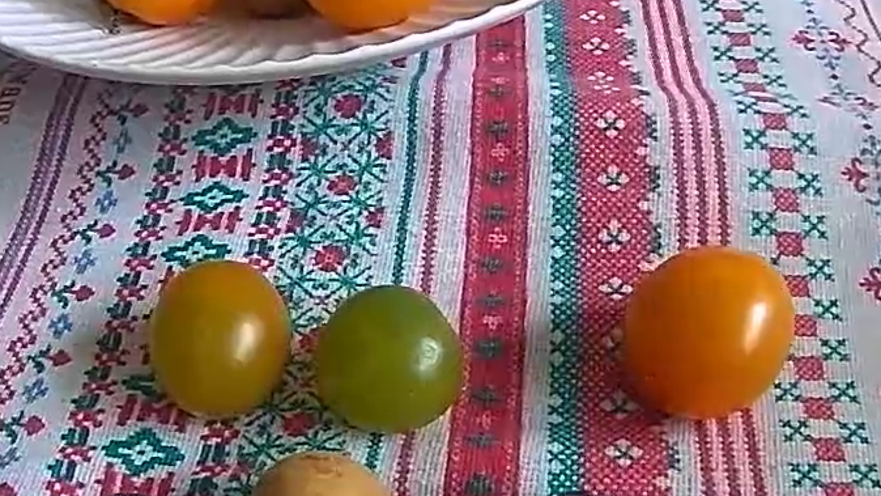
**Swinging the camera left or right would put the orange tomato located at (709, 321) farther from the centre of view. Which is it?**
left

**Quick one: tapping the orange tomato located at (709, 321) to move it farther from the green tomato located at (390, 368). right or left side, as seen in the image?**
left

